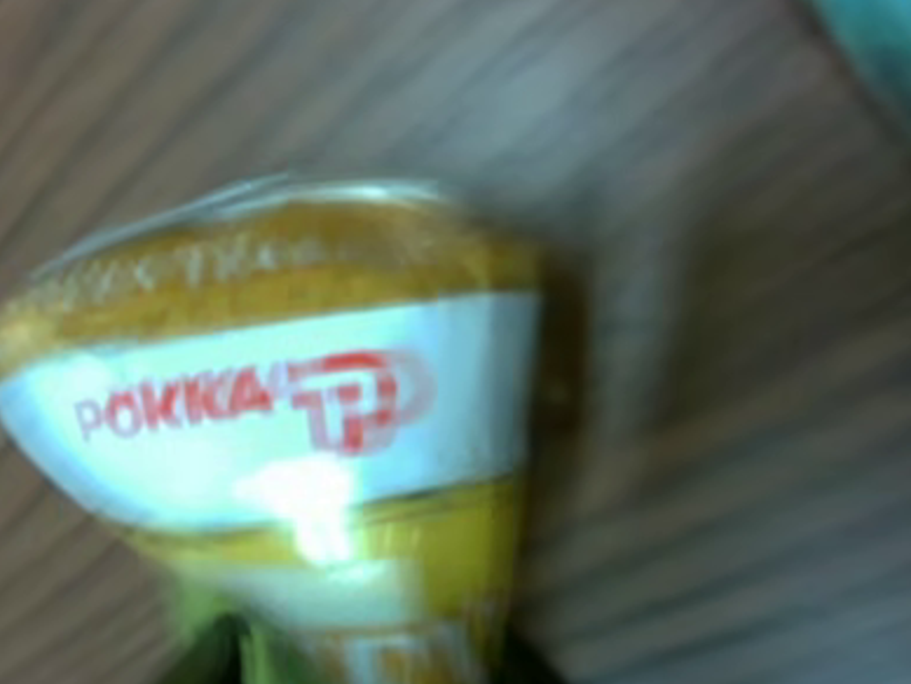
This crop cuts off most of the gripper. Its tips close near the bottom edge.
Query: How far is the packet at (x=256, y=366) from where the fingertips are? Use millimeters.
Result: 43
